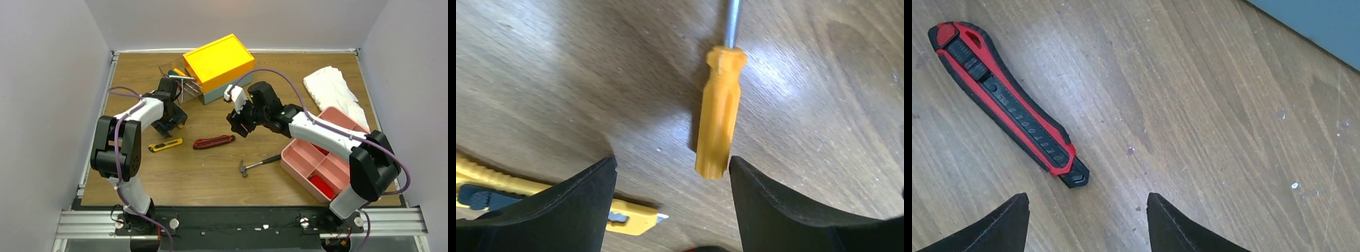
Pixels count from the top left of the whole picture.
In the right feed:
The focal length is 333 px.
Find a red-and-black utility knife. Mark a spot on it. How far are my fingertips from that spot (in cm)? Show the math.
Where the fingertips would meet: pixel (1087, 201), depth: about 14.9 cm
Red-and-black utility knife: pixel (1005, 105), depth: about 24.6 cm
Forward = object depth - fingertip depth = 24.6 - 14.9 = 9.7 cm
Right of the fingertips: about -6.5 cm
Down from the fingertips: about -5.8 cm
Straight-line distance = sqrt(forward^2 + right^2 + down^2) = sqrt(9.7^2 + (-6.5)^2 + (-5.8)^2) = 13.0 cm
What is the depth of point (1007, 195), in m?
0.259
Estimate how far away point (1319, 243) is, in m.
0.274
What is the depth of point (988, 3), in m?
0.258
